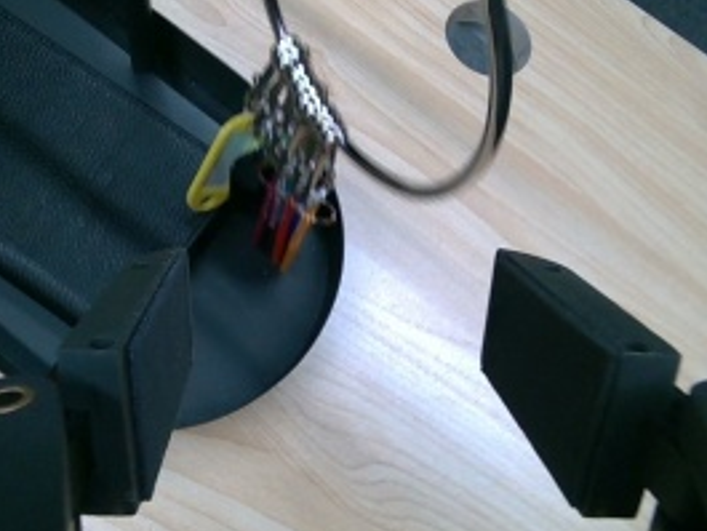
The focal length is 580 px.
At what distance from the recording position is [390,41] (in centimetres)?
31.6

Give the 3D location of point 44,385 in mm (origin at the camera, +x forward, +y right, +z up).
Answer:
(67, -38, -15)

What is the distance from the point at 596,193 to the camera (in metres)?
0.318

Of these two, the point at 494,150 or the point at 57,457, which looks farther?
the point at 494,150

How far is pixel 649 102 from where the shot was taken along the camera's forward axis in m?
0.345

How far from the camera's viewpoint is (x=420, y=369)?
10.51 inches

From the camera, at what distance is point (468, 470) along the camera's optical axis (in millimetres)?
259

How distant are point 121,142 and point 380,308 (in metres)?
0.143

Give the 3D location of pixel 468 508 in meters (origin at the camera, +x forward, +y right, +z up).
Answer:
(0.254, 0.049, -0.105)

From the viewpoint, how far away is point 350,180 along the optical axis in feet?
0.941

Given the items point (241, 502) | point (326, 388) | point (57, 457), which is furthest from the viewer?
point (326, 388)

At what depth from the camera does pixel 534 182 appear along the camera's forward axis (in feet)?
1.021

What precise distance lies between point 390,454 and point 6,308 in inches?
6.88

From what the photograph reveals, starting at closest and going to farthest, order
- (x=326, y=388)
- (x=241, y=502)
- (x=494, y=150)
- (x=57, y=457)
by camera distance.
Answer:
(x=57, y=457) < (x=241, y=502) < (x=326, y=388) < (x=494, y=150)

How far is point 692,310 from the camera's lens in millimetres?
311

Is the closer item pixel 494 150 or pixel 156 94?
pixel 156 94

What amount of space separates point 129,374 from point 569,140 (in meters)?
0.303

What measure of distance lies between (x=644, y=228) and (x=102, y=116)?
279 millimetres

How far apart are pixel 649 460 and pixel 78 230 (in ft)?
0.766

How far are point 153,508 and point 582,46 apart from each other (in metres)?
0.329

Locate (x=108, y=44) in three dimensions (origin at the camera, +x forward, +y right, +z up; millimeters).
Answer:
(272, -120, 108)

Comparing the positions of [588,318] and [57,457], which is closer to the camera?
[57,457]

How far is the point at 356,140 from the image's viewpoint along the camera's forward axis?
295mm
